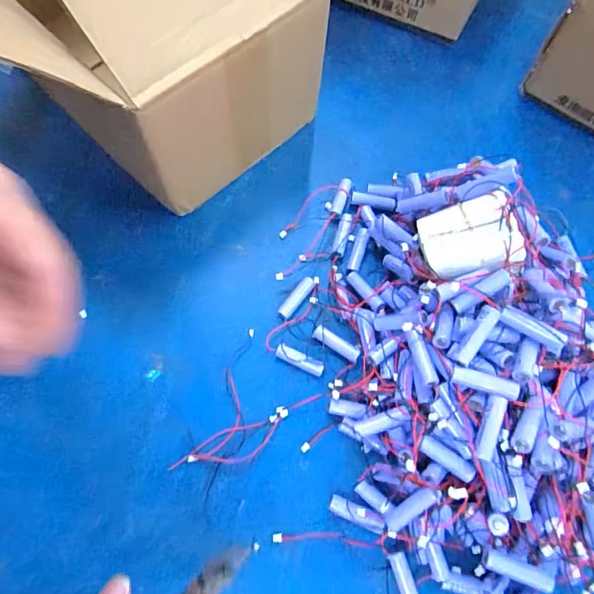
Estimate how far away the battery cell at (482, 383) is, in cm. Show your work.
Edge pixels: (452, 373), (520, 393)
True size ~ 5.6 cm
Size in pixels = sqrt((520 - 452)**2 + (393 - 373)**2) = 71 px
Focal length ~ 430 px
Distance from the camera = focal length * true size / size in pixels = 430 * 5.6 / 71 = 33.9 cm
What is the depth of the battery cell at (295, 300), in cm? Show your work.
Edge pixels: (313, 278), (280, 317)
True size ~ 5.4 cm
Size in pixels = sqrt((313 - 280)**2 + (317 - 278)**2) = 51 px
Distance from the camera = focal length * true size / size in pixels = 430 * 5.4 / 51 = 45.5 cm
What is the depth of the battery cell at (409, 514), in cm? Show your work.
Edge pixels: (387, 531), (439, 491)
True size ~ 5.2 cm
Size in pixels = sqrt((439 - 387)**2 + (531 - 491)**2) = 66 px
Distance from the camera = focal length * true size / size in pixels = 430 * 5.2 / 66 = 33.9 cm
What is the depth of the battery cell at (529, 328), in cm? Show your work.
Edge pixels: (501, 310), (564, 348)
True size ~ 5.7 cm
Size in pixels = sqrt((564 - 501)**2 + (348 - 310)**2) = 74 px
Distance from the camera = focal length * true size / size in pixels = 430 * 5.7 / 74 = 33.1 cm
